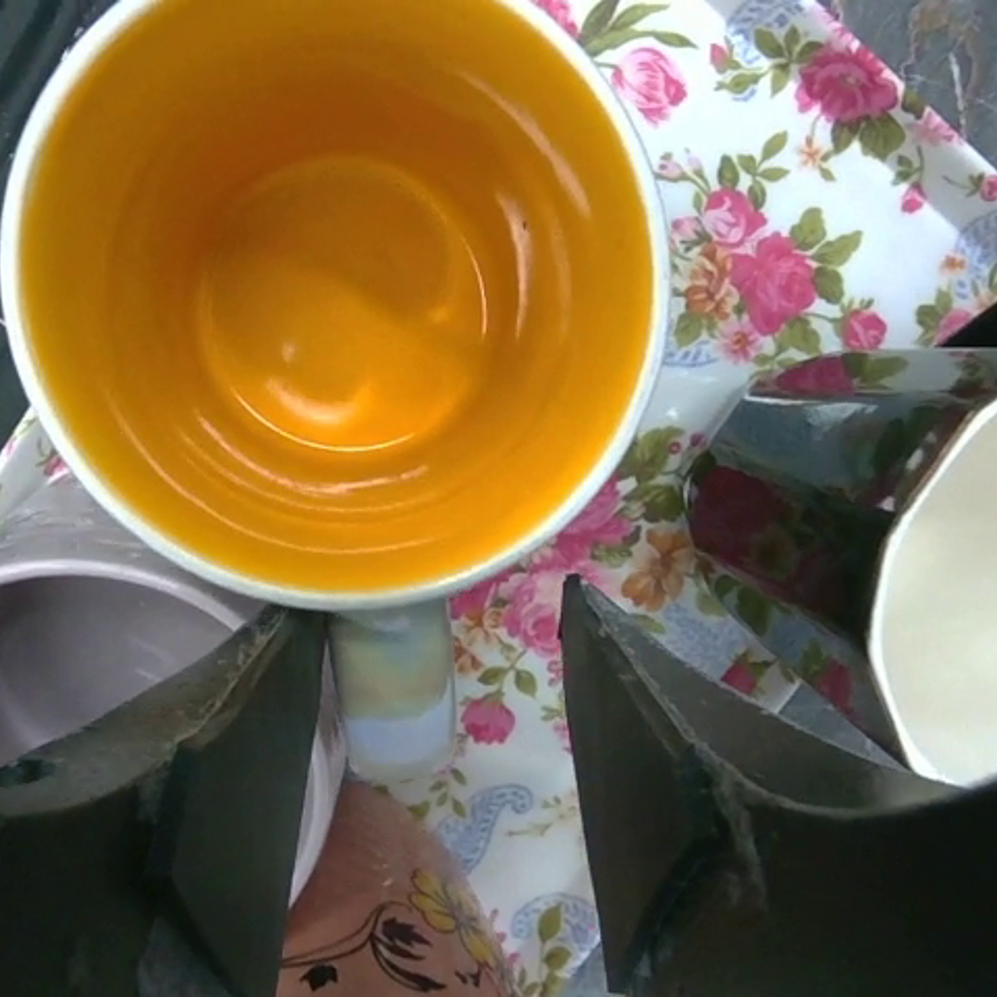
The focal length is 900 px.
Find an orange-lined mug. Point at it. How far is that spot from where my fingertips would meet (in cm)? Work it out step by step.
Where the fingertips would meet: pixel (441, 603), depth ~ 15.0 cm
Orange-lined mug: pixel (333, 291), depth ~ 15.7 cm
Forward = object depth - fingertip depth = 15.7 - 15.0 = 0.7 cm
Right of the fingertips ~ -1.9 cm
Down from the fingertips ~ -5.3 cm
Distance = sqrt(forward**2 + right**2 + down**2) = sqrt(0.7**2 + (-1.9)**2 + (-5.3)**2) = 5.7 cm
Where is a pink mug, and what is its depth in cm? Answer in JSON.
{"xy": [374, 923], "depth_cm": 18.0}
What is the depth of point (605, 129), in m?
0.12
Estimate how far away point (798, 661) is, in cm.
18.8
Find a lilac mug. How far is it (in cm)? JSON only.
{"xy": [1, 665], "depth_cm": 23.4}
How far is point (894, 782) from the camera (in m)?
0.07
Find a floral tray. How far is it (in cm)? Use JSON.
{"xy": [865, 187], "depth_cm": 24.5}
